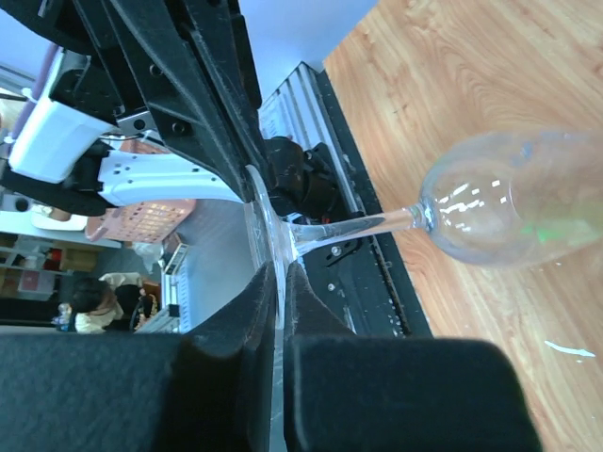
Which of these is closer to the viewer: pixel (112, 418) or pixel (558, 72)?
pixel (112, 418)
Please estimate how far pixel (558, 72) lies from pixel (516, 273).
20.9 cm
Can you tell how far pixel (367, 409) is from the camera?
2.9 cm
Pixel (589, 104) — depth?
34.1 cm
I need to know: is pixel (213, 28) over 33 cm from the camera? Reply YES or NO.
NO
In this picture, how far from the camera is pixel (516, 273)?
35.1 cm
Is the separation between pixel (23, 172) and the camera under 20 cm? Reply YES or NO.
NO
